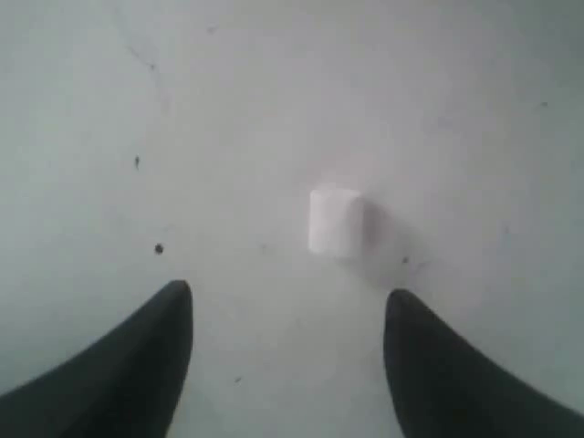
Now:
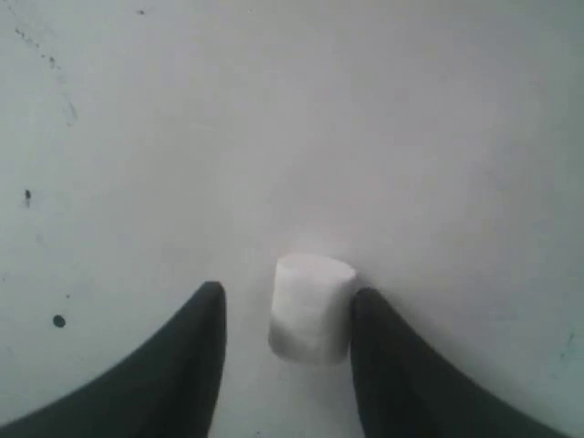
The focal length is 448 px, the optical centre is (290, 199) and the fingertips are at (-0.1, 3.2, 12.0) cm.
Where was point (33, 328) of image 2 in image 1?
[140, 256]
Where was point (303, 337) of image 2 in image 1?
[331, 237]
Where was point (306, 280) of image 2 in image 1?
[330, 200]
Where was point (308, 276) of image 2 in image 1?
[331, 197]
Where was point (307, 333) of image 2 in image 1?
[333, 234]
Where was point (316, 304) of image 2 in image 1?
[338, 213]
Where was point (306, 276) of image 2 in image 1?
[329, 197]
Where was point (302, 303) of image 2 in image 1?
[329, 215]
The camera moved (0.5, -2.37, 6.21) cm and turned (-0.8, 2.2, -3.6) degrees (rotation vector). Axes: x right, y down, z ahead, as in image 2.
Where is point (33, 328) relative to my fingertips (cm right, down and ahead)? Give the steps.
Same point in image 1: (140, 256)
Lens distortion: small
With the camera's turn undone = (140, 256) rotated by (0.8, -2.2, 3.6) degrees = (118, 240)
Disparity in y = 240 − 328 = -88 px
Pixels from centre = 240 − 199 = 41 px
Depth = (focal length × move down − pixels from centre × move ahead) / disparity = (448 × (-2.37) − 41 × 6.21) / (-88) = (-1061.76 − 254.61) / (-88) = -1316.37 / (-88) = 15.0 cm
Right of the camera = (x − centre x) × depth / focal length = (33 − 290) × 15.0 / 448 = -8.6 cm
Down from the camera = (y − centre y) × depth / focal length = (328 − 199) × 15.0 / 448 = 4.3 cm
Offset = (right, down, depth) − fingertips = (-8.6, 4.3, 15.0) − (-0.1, 3.2, 12.0) = (-8.5, 1.1, 3.0) cm
Would closing now pinch that exact spot? no
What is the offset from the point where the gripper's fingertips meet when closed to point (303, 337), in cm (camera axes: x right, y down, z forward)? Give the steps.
Same point in image 1: (331, 237)
Lens distortion: small
With the camera's turn undone = (331, 237) rotated by (0.8, -2.2, 3.6) degrees = (311, 233)
Disparity in y = 233 − 337 = -104 px
Pixels from centre = 233 − 199 = 34 px
Depth = (focal length × move down − pixels from centre × move ahead) / disparity = (448 × (-2.37) − 34 × 6.21) / (-104) = (-1061.76 − 211.14) / (-104) = -1272.9 / (-104) = 12.2 cm
Right of the camera = (x − centre x) × depth / focal length = (303 − 290) × 12.2 / 448 = 0.4 cm
Down from the camera = (y − centre y) × depth / focal length = (337 − 199) × 12.2 / 448 = 3.8 cm
Offset = (right, down, depth) − fingertips = (0.4, 3.8, 12.2) − (-0.1, 3.2, 12.0) = (0.5, 0.6, 0.2) cm
Would closing now pinch that exact spot? yes
